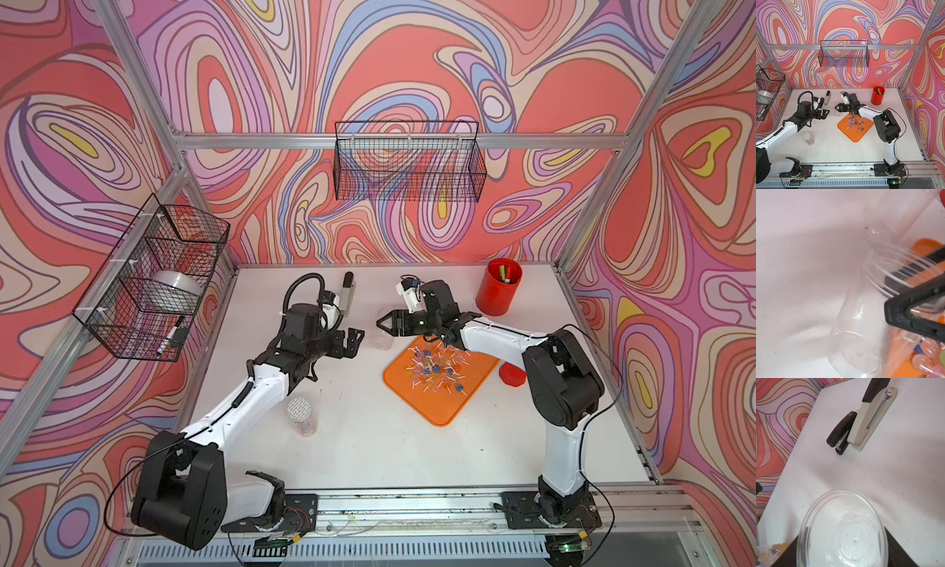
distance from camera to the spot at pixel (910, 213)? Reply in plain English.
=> By my estimate, the spot at pixel (910, 213) is 33.7 cm from the camera.
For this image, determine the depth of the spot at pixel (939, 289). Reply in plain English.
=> The z-distance from the camera to the spot at pixel (939, 289) is 16.3 cm.
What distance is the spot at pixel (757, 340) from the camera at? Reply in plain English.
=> The spot at pixel (757, 340) sits 24.5 cm from the camera.
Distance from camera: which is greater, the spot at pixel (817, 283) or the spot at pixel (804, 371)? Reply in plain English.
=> Of the spot at pixel (817, 283) and the spot at pixel (804, 371), the more distant from the viewpoint is the spot at pixel (817, 283).
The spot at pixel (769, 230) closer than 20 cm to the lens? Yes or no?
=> No
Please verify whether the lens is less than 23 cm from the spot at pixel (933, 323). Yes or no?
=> Yes
